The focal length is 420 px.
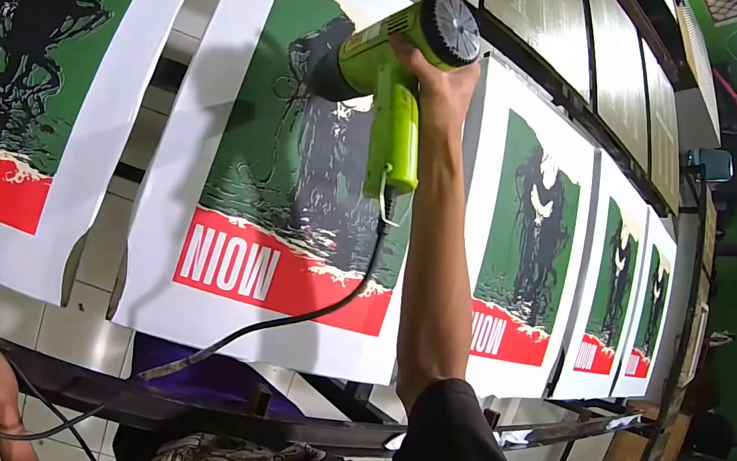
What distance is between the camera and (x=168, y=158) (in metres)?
0.457

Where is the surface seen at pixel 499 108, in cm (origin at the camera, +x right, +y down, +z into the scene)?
(26.6, -23.0, 76.2)

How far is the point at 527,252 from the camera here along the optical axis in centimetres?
82.3

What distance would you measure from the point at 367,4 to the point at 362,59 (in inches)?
10.82

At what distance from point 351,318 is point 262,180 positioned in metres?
0.243

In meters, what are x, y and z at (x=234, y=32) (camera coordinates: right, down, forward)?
(-0.169, -0.267, 0.489)

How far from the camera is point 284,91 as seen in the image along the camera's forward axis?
537 mm

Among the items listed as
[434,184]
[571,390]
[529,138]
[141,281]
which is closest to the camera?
[434,184]

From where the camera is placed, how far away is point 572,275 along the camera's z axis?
3.025ft

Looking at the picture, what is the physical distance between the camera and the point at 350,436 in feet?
1.886

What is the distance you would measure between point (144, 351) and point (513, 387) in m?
0.744

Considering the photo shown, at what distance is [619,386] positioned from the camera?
120.6 cm

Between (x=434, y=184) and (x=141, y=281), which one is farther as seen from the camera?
(x=141, y=281)

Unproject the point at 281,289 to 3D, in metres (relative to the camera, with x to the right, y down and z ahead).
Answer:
(-0.115, 0.080, 0.546)

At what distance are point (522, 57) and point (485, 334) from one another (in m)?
0.647

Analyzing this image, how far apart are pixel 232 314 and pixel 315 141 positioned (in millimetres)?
262

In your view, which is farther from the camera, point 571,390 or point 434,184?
point 571,390

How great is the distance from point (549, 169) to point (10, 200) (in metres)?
0.974

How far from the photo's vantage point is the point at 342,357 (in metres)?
0.604

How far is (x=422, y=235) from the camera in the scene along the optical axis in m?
0.415

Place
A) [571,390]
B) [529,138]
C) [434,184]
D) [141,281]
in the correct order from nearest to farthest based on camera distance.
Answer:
[434,184] → [141,281] → [529,138] → [571,390]

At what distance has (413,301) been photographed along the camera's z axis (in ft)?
1.392
